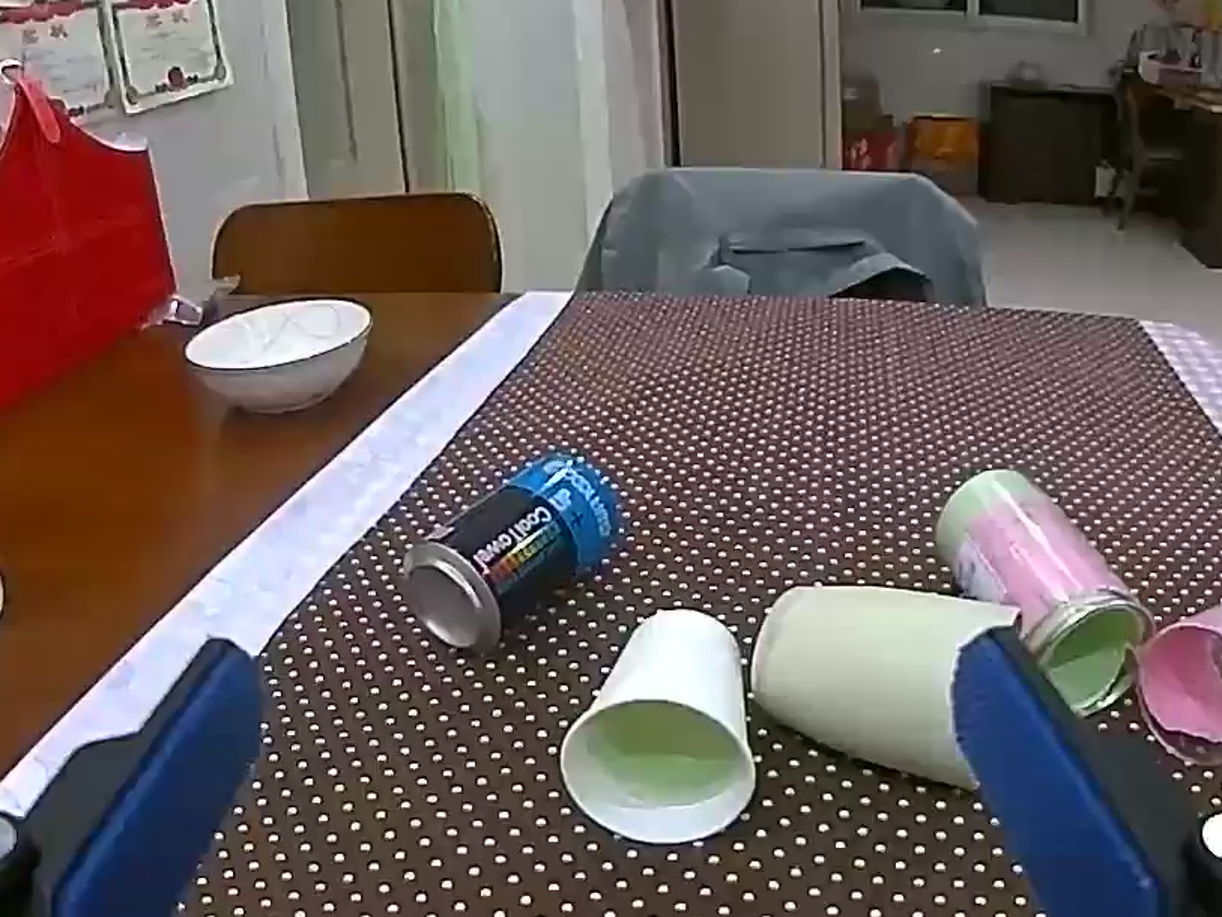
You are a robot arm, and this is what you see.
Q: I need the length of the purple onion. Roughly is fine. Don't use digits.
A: not in frame
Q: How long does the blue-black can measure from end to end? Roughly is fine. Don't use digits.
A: thirteen centimetres
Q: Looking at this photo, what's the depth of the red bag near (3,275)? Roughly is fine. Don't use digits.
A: seventy-nine centimetres
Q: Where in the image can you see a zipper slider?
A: zipper slider not found
